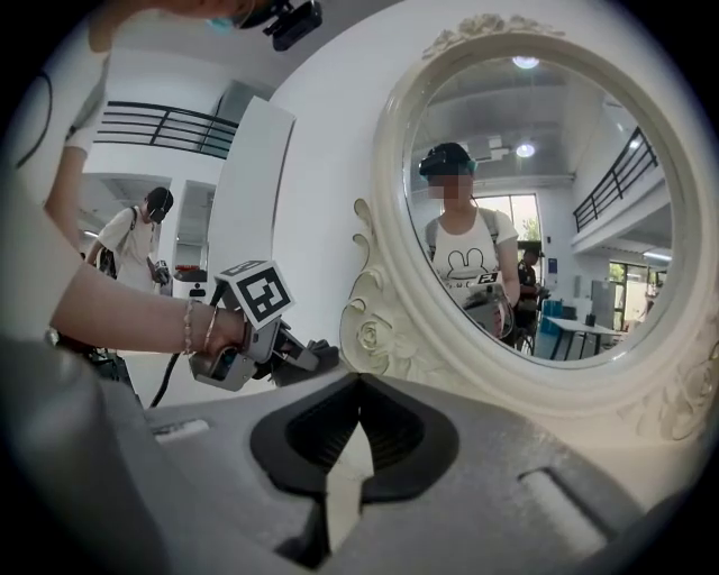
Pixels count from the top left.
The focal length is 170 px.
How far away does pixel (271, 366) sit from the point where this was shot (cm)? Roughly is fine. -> 24 centimetres.
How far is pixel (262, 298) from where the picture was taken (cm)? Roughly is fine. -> 19 centimetres.
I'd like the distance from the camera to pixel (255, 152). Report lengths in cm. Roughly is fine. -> 57 centimetres.
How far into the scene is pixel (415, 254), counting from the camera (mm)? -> 220 millimetres.
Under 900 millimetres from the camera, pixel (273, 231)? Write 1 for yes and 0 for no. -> 1
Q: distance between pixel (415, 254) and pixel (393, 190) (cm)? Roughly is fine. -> 11 centimetres.
